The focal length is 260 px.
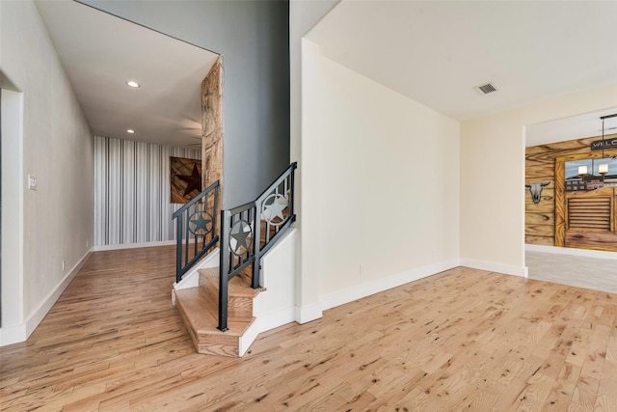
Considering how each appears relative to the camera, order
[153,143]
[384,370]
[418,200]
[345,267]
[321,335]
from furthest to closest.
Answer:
[153,143]
[418,200]
[345,267]
[321,335]
[384,370]

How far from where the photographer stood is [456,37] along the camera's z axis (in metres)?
2.42

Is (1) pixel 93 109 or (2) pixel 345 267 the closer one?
(2) pixel 345 267

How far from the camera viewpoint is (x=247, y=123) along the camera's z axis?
324 cm

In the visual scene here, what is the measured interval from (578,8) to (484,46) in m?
0.65

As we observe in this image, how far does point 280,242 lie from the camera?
2.40m

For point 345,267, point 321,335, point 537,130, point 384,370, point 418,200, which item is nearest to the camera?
point 384,370

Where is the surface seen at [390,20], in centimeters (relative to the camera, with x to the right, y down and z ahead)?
(71, -160, 221)

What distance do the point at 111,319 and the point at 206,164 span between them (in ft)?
6.61

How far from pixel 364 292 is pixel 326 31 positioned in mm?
2822

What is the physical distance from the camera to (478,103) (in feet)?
13.0

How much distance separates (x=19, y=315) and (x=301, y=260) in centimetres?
228

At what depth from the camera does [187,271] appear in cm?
300

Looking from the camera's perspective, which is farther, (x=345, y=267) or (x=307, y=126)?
(x=345, y=267)

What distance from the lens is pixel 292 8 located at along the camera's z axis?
2.61 metres

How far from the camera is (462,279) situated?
12.8 feet

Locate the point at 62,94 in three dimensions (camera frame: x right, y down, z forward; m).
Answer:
(-3.04, -1.38, 3.17)

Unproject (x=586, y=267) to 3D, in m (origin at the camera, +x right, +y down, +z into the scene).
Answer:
(5.24, 1.16, 4.83)

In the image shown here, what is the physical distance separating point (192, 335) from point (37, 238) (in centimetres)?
172

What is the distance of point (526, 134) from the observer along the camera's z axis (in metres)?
5.63

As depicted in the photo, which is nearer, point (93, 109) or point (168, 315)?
point (168, 315)

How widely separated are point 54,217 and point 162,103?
234 cm

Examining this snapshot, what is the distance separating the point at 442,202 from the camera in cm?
442
